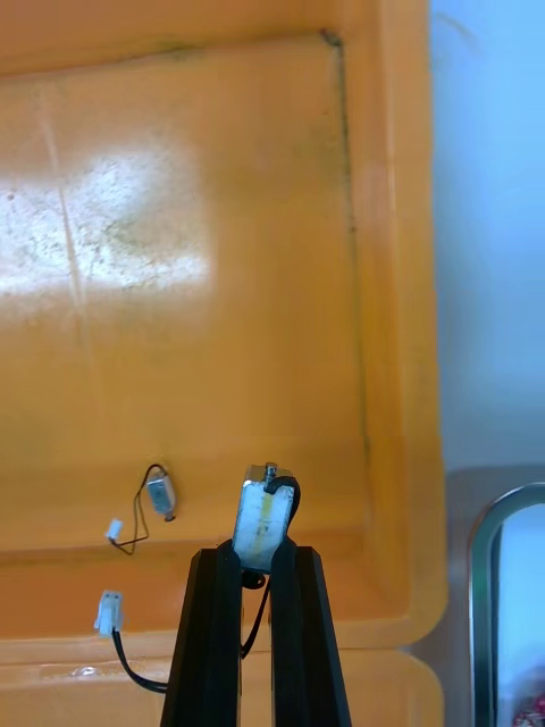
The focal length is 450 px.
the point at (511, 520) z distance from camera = 25.8 centimeters
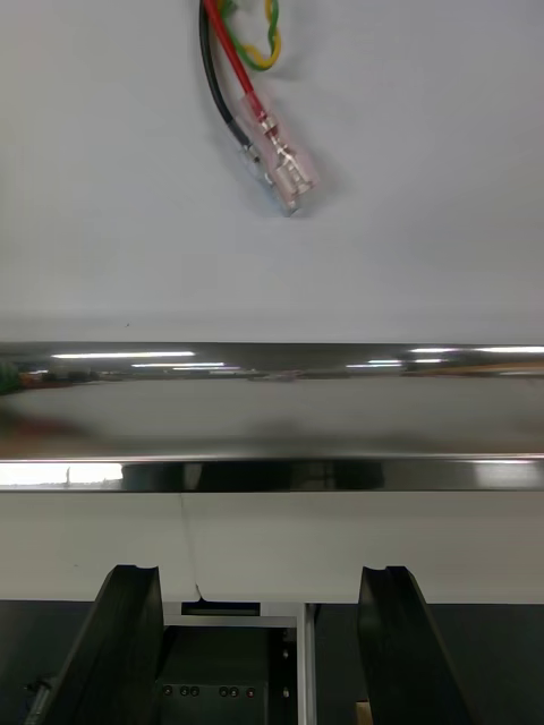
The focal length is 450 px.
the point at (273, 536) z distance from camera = 16.2 centimeters
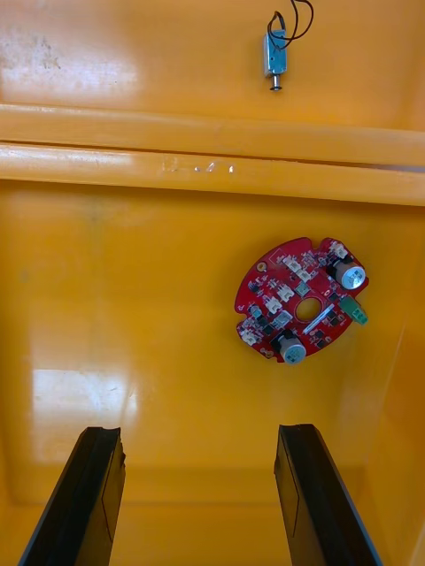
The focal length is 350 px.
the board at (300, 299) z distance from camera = 23.1 centimeters
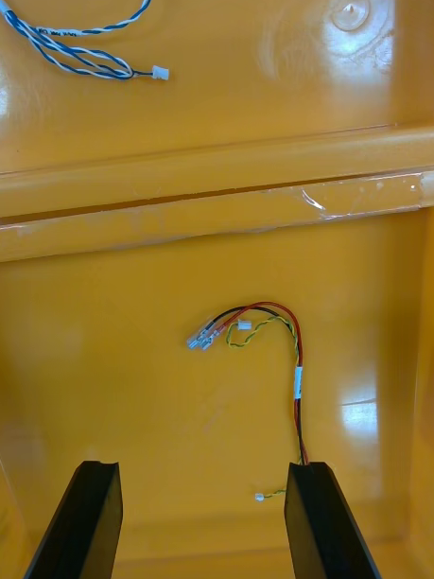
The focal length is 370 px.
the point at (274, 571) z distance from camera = 29.3 centimeters
